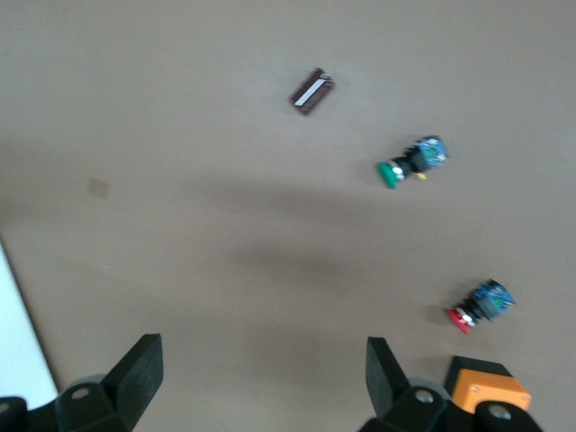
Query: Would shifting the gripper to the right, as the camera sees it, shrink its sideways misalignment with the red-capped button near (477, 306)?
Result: Yes
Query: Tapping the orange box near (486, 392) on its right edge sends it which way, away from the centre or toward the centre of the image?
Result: Toward the centre
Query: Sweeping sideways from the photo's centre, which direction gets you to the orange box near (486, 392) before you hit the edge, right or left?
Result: Right
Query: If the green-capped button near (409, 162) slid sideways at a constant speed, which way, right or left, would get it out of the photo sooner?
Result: Right
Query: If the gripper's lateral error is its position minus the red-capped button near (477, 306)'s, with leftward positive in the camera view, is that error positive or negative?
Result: Positive
